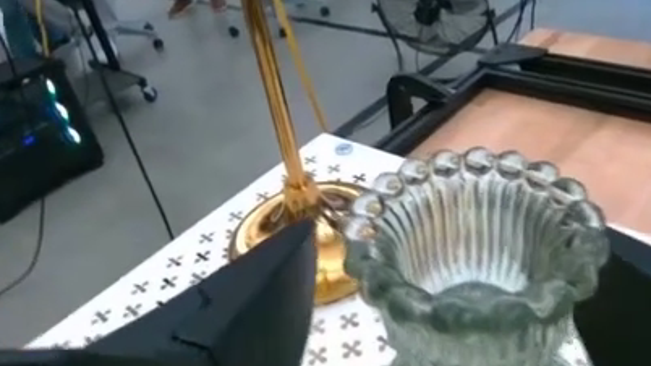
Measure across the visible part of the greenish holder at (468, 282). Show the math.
Physical span: about 3.7 cm
Edge pixels: (360, 287), (596, 287)
Span in pixels = 596 - 360 = 236 px
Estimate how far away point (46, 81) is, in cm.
203.9
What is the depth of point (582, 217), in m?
0.09
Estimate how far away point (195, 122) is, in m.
2.44
